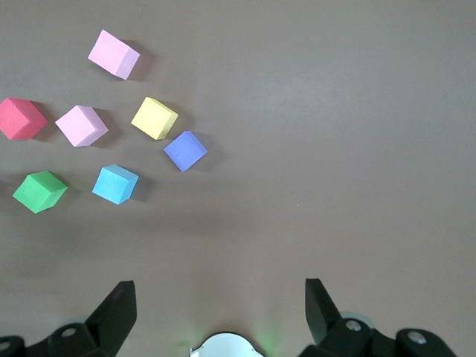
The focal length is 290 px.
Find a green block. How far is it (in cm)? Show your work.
Position in the image: (40, 191)
Opposite edges: (27, 207), (53, 174)
Span in the image = √((53 - 27)² + (207 - 174)²) = 42 px
True span ≈ 8.6 cm
Distance = focal length × true span / span in the image = 290 × 8.6 / 42 = 59.4 cm
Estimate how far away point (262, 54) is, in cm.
60.2
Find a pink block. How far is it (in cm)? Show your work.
Position in the image: (111, 53)
Opposite edges: (105, 68), (122, 41)
Span in the image = √((122 - 105)² + (68 - 41)²) = 32 px
True span ≈ 6.2 cm
Distance = focal length × true span / span in the image = 290 × 6.2 / 32 = 56.2 cm
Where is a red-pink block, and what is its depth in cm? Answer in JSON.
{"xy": [22, 120], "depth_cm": 57.9}
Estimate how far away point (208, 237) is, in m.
0.676
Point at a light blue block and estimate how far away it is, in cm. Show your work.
Position in the image: (116, 182)
Opposite edges: (98, 176), (131, 191)
Span in the image = √((131 - 98)² + (191 - 176)²) = 36 px
True span ≈ 7.4 cm
Distance = focal length × true span / span in the image = 290 × 7.4 / 36 = 59.6 cm
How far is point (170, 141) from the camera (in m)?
0.640
